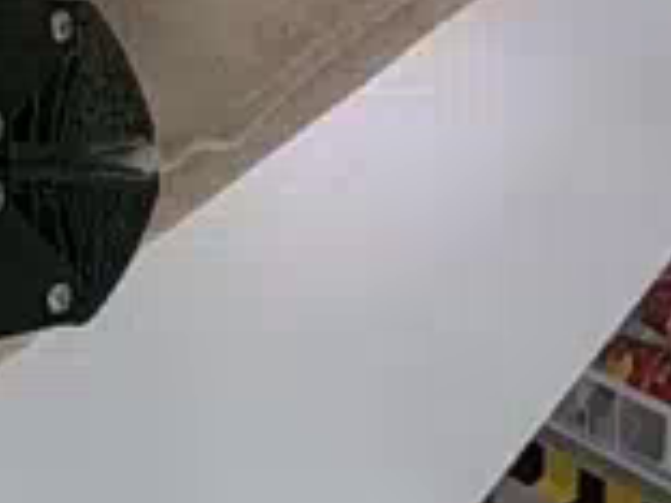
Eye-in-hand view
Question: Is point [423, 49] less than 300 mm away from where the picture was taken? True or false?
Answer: false

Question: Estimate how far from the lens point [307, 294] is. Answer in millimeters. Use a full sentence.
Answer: In this image, the depth of point [307, 294] is roughly 437 mm.

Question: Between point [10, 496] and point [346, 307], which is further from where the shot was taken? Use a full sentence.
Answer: Of the two, point [346, 307] and point [10, 496], the farther is point [346, 307].

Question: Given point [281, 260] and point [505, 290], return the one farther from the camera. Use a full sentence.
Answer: Of point [281, 260] and point [505, 290], the camera is farther from point [505, 290].

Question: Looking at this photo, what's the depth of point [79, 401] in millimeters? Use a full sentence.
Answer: From where the picture was taken, point [79, 401] is about 361 mm away.

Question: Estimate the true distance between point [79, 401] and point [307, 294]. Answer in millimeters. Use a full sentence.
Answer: Point [79, 401] and point [307, 294] are 115 mm apart.

